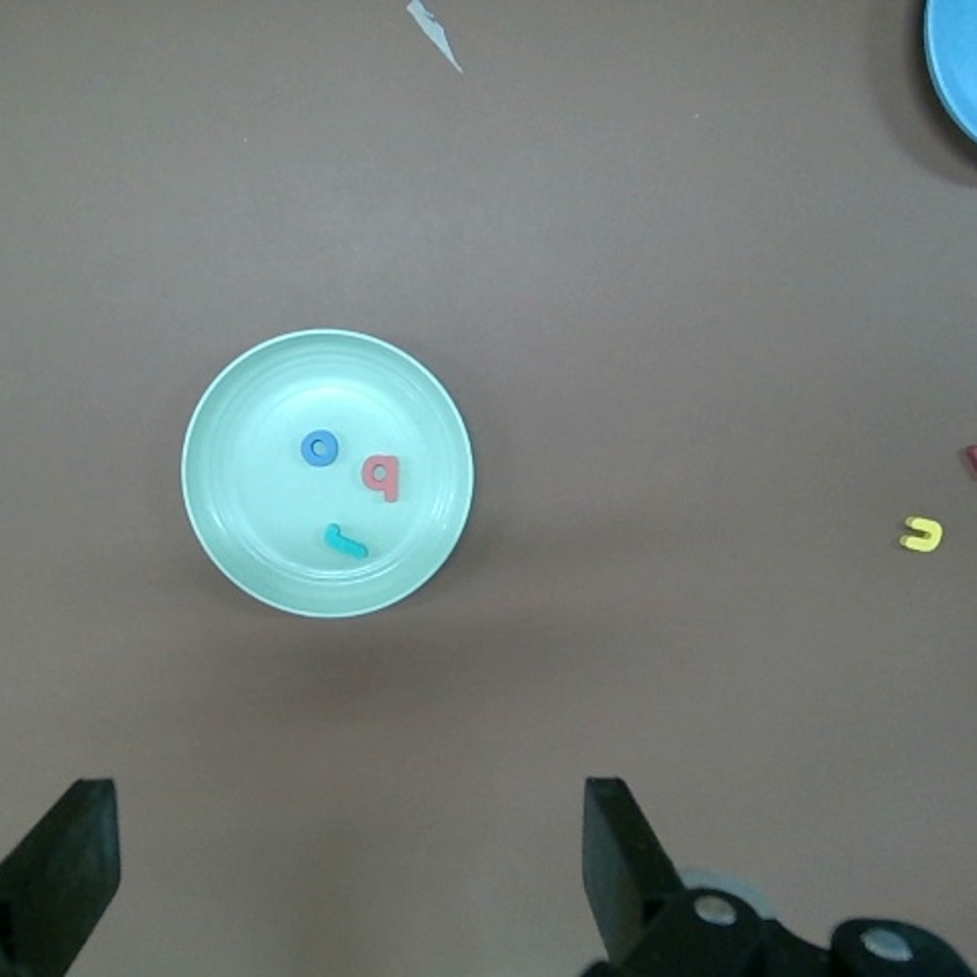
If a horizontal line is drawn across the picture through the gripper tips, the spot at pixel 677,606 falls above it.
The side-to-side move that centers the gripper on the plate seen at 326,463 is 1.7 inches left.
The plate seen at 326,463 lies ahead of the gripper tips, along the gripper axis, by 15.4 inches.
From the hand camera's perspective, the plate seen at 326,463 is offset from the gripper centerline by 2.1 inches up.
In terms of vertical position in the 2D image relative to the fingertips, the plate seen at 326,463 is further up.
